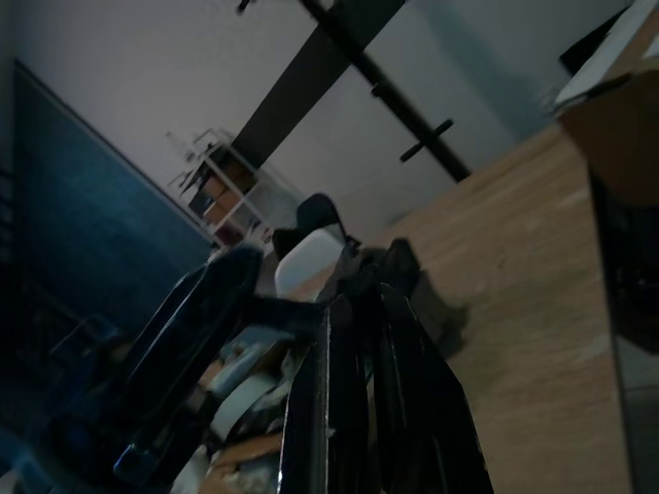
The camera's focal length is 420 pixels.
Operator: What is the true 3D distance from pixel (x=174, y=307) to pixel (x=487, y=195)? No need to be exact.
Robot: 0.55 m
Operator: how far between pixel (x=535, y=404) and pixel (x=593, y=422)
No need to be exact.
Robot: 0.04 m
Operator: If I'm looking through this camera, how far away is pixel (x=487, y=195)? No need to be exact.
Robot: 0.60 m
